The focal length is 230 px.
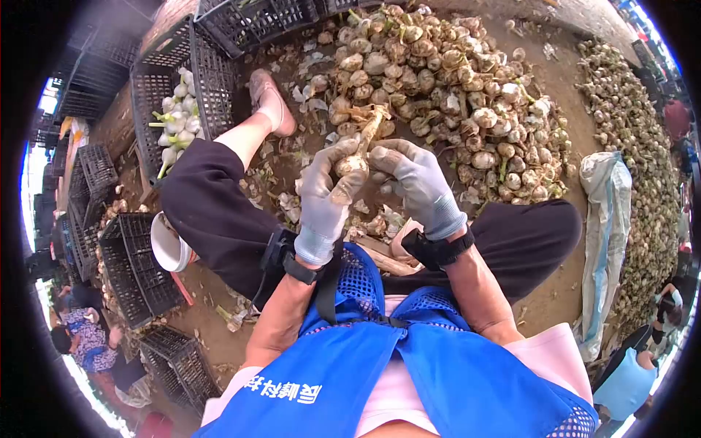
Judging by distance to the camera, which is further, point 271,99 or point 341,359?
point 271,99

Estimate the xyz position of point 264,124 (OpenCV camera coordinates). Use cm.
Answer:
(-24.8, -22.4, 48.1)

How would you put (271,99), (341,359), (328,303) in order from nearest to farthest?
(341,359), (328,303), (271,99)

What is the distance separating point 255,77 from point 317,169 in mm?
513

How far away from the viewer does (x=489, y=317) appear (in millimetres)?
269

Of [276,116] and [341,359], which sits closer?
[341,359]

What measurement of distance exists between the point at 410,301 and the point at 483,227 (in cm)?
22.0

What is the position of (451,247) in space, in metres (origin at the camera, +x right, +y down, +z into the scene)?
(0.108, 0.040, 0.268)

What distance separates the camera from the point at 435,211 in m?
0.254

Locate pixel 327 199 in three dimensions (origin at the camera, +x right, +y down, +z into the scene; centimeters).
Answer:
(-4.4, -1.9, 25.7)

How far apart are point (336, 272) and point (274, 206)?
45.3cm

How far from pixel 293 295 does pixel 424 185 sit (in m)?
0.219

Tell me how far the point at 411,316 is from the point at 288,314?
0.173 m

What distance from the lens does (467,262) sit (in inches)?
10.73

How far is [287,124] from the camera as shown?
22.28 inches

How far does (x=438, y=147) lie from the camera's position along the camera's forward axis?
63.3 centimetres

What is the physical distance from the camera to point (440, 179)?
258 millimetres

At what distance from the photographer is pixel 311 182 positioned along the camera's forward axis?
0.261 meters

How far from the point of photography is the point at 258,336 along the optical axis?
273 mm

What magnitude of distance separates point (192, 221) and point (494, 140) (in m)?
0.714

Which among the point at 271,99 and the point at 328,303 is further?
the point at 271,99

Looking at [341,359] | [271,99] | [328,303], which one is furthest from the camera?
[271,99]

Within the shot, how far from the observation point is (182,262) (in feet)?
1.691
